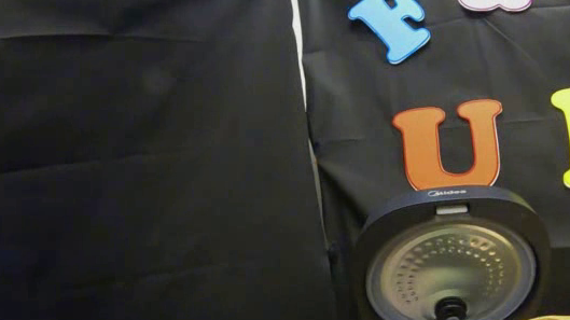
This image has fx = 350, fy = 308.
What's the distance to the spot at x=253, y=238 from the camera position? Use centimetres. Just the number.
94.1
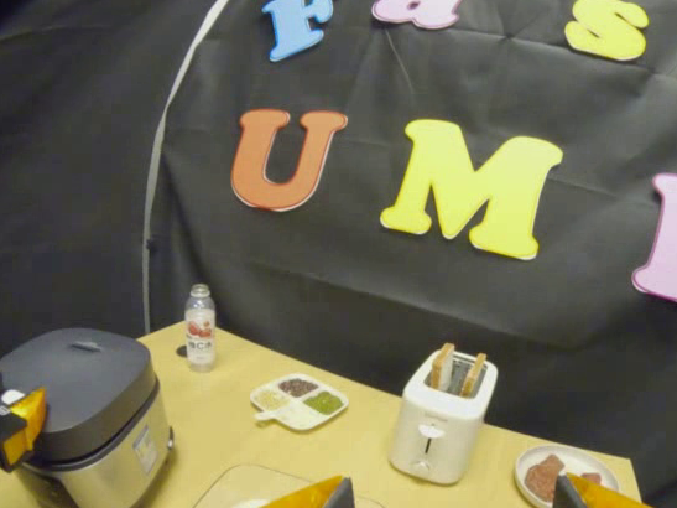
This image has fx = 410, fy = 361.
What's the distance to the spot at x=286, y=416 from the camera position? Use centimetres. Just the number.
69.3
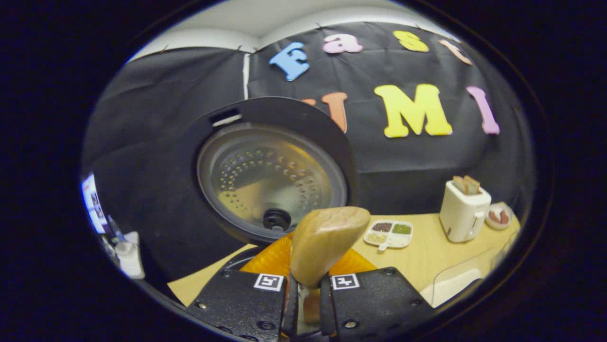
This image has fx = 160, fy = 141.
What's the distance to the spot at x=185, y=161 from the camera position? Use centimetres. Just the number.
13.1
